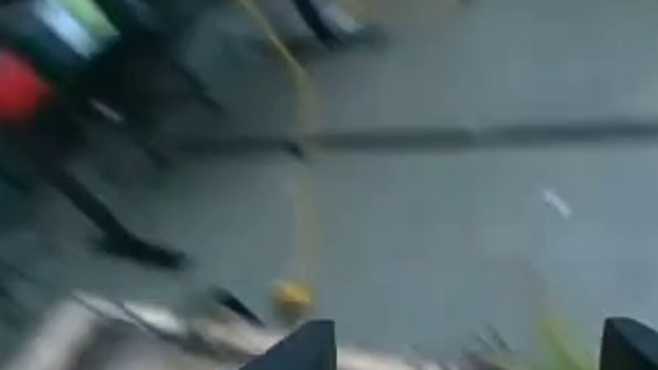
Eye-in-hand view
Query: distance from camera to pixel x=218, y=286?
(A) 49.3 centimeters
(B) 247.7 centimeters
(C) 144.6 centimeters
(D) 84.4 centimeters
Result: B
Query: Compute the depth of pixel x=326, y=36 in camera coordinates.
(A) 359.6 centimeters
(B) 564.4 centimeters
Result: A
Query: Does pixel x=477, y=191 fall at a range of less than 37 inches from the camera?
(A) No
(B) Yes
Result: A
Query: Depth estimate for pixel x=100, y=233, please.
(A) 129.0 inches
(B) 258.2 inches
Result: A
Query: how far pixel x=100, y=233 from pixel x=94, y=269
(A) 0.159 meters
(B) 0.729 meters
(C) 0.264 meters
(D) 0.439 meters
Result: C
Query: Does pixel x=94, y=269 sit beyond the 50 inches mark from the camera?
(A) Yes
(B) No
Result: A
